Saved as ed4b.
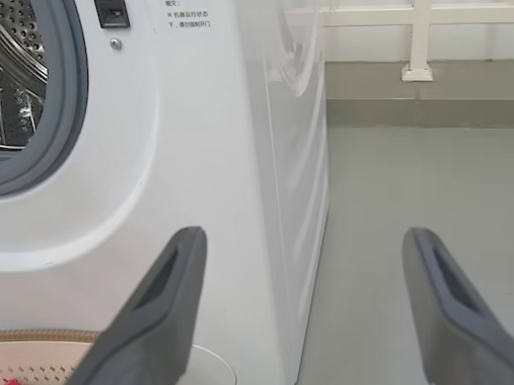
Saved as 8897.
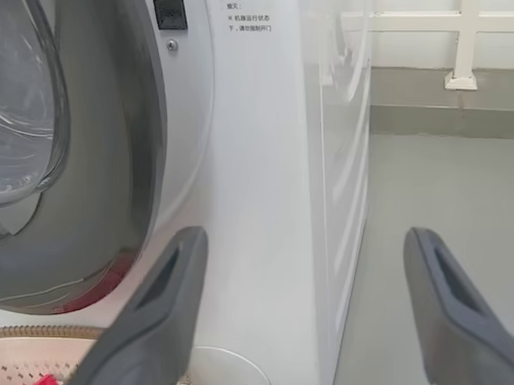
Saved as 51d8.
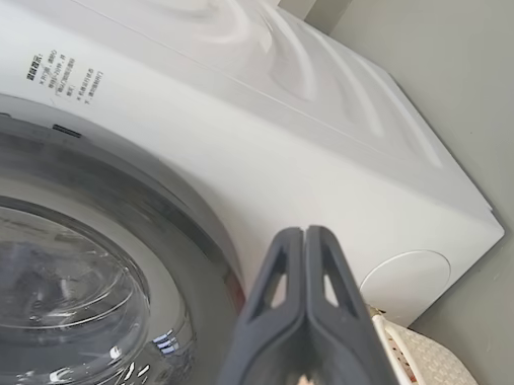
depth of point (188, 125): 0.37 m.
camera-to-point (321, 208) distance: 0.44 m.
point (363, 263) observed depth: 0.49 m.
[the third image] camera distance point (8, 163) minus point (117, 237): -0.07 m.
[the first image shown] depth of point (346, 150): 1.02 m.
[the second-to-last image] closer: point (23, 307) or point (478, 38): Point (23, 307).
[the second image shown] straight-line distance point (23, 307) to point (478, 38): 0.99 m.
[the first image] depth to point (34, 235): 0.48 m.
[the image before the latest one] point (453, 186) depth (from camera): 0.87 m.
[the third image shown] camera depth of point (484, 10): 0.64 m.
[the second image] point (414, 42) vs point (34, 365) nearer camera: Point (34, 365).
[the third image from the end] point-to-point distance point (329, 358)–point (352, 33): 0.71 m.
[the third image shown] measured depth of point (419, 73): 0.72 m.
